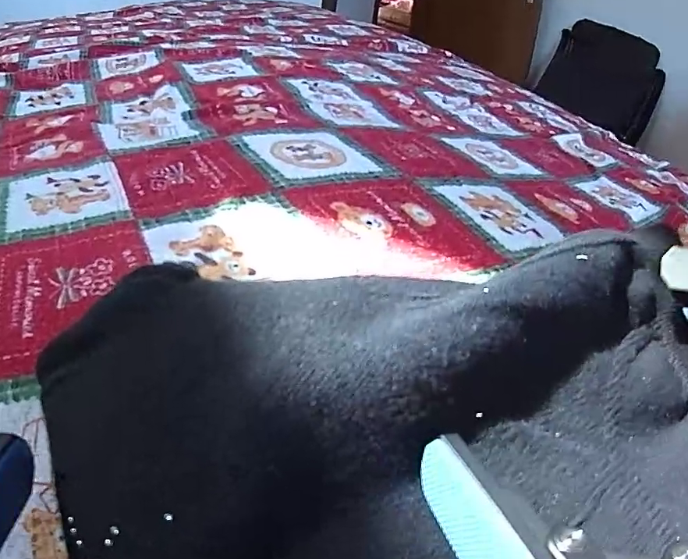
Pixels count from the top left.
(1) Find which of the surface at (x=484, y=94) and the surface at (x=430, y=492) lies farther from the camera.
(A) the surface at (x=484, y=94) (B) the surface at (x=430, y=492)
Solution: A
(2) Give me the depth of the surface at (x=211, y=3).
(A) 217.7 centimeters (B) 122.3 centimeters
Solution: B
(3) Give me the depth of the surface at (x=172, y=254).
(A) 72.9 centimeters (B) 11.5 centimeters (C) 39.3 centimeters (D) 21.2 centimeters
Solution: D
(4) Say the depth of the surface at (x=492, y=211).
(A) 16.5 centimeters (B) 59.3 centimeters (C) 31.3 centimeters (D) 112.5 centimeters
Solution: C
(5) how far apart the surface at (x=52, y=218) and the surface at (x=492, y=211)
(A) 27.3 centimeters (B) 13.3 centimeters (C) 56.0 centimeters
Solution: A
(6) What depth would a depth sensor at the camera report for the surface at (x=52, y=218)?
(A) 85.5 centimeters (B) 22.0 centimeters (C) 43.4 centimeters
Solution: B
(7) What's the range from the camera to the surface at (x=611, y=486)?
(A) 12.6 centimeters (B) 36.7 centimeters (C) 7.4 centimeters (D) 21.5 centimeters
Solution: A
